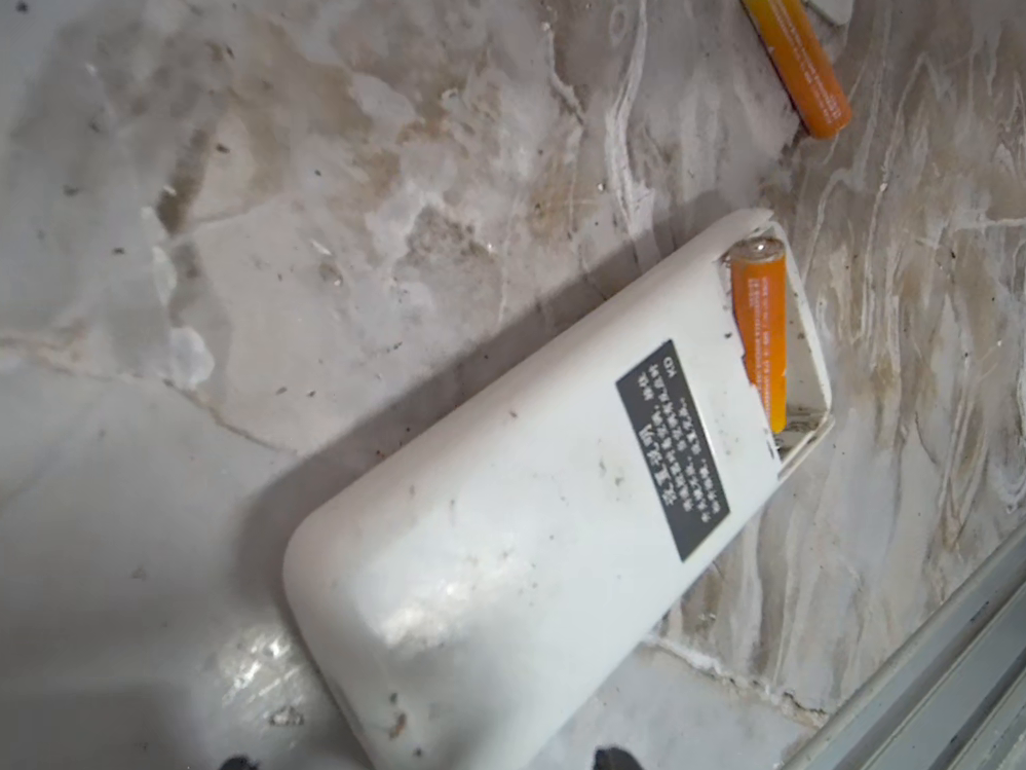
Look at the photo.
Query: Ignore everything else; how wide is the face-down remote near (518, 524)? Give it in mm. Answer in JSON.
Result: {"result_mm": 54}
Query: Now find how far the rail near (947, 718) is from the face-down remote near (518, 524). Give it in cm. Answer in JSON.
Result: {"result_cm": 21.1}
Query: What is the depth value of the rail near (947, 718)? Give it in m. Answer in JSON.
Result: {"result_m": 0.229}
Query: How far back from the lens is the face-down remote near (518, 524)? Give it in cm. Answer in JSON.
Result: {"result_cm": 11.3}
